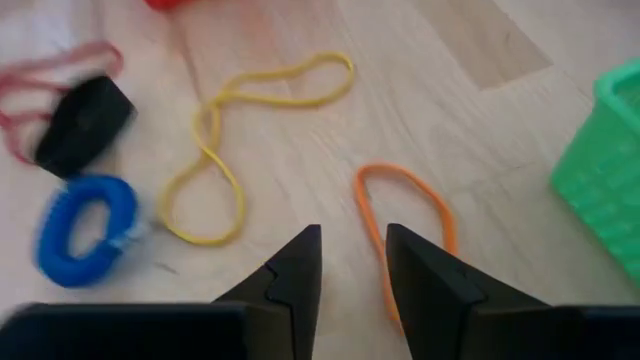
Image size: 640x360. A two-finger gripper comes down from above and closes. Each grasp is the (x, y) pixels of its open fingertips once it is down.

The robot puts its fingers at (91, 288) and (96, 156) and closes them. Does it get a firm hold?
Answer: No

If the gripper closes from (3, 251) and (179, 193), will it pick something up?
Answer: Yes

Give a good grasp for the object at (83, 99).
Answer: [[21, 252], [152, 180]]

